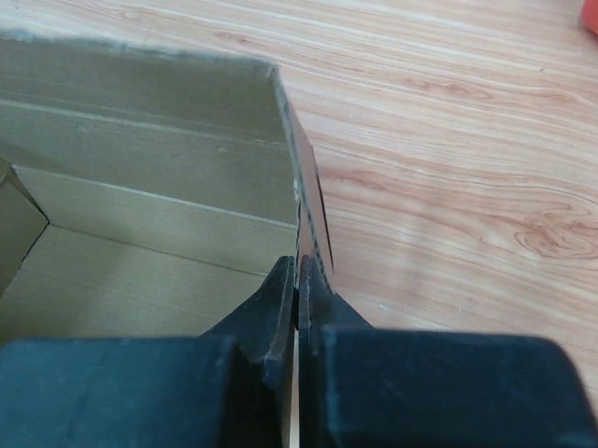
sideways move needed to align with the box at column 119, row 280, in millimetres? 99 millimetres left
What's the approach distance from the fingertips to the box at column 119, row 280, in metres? 0.043 metres
